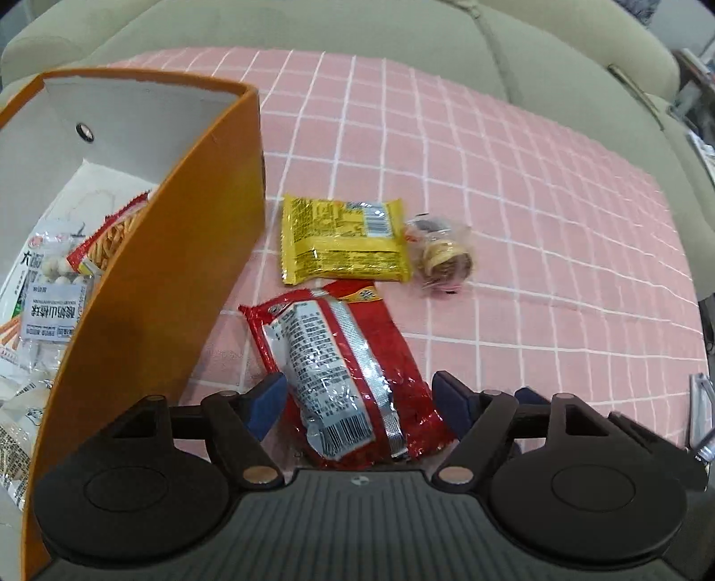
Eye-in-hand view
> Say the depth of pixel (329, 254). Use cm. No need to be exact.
I'd estimate 21 cm.
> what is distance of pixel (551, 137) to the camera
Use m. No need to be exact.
Roughly 0.35 m from the viewpoint.
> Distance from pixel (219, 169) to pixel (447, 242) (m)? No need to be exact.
0.14 m or so.
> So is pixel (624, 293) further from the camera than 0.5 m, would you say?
No
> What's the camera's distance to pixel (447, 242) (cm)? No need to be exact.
It's roughly 21 cm from the lens.
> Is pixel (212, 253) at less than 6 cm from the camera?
No
